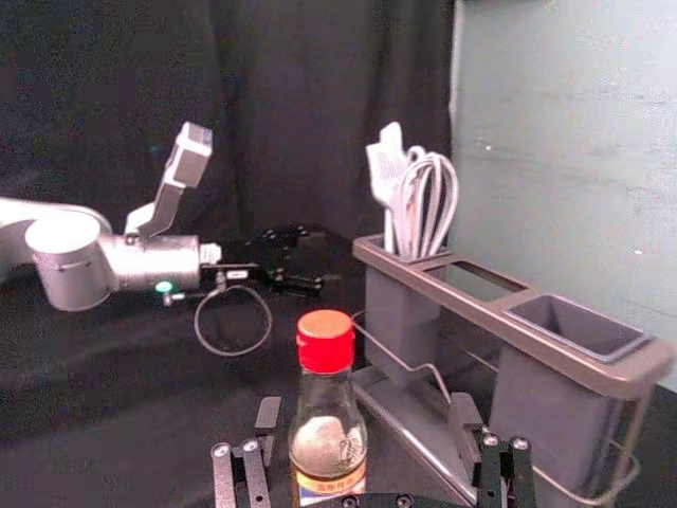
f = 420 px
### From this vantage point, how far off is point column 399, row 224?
34.4 centimeters

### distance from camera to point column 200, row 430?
37.8 centimeters

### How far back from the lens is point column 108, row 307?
59.3 centimeters

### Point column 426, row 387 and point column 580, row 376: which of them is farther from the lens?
point column 426, row 387

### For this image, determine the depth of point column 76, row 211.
42.5 centimeters

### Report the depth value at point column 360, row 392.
40.4 centimeters

